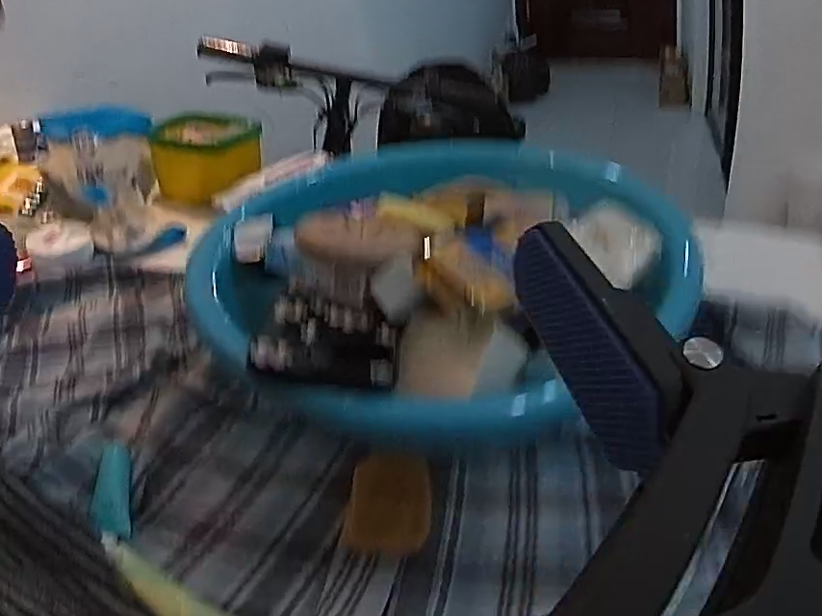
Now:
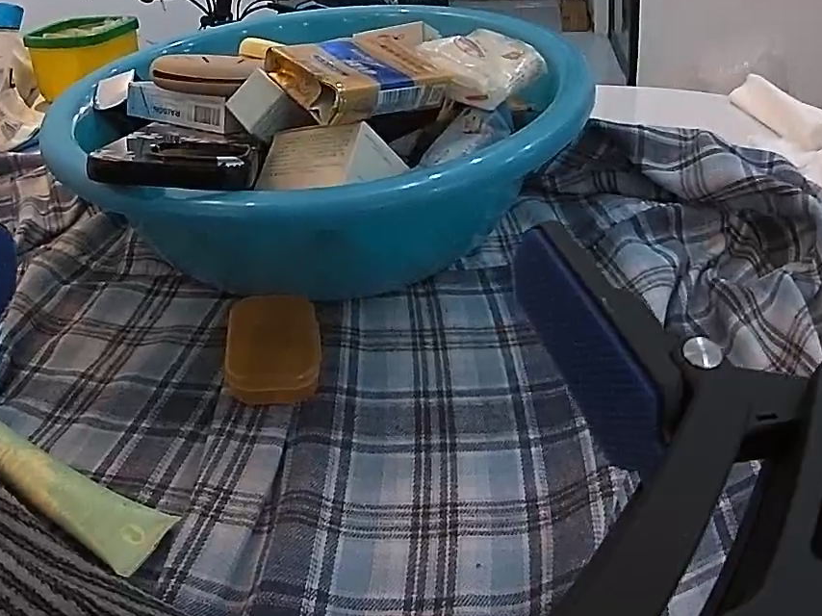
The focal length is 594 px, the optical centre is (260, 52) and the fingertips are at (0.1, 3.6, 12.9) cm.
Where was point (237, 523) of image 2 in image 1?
out of view
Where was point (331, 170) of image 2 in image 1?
[465, 371]
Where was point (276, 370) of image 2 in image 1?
[391, 529]
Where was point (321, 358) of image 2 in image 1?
[430, 518]
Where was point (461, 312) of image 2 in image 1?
[554, 475]
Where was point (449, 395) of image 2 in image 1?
[534, 550]
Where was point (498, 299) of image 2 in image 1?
[587, 464]
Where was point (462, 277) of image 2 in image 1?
[559, 443]
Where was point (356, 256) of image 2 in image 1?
[475, 439]
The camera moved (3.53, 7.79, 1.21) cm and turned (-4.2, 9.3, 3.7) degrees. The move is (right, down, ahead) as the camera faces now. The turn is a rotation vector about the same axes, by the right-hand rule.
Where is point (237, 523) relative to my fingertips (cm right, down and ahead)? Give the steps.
Same point in image 1: out of view, so can't triangulate
Depth: about 16.6 cm
Right of the camera: about -0.8 cm
Down from the camera: about 17.2 cm
Offset = (right, down, depth) - fingertips = (-0.8, 17.2, 16.6) - (0.1, 3.6, 12.9) = (-0.9, 13.6, 3.7) cm
Between the fingers? no
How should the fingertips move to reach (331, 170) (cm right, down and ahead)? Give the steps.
Same point in image 1: (465, 371)
Lens distortion: too large to triangulate
Depth: about 26.4 cm
Right of the camera = (x - centre x) * depth / focal length = (331 - 260) * 26.4 / 594 = 3.2 cm
Down from the camera = (y - centre y) * depth / focal length = (170 - 52) * 26.4 / 594 = 5.2 cm
Offset = (right, down, depth) - fingertips = (3.2, 5.2, 26.4) - (0.1, 3.6, 12.9) = (3.1, 1.6, 13.5) cm
Between the fingers? no
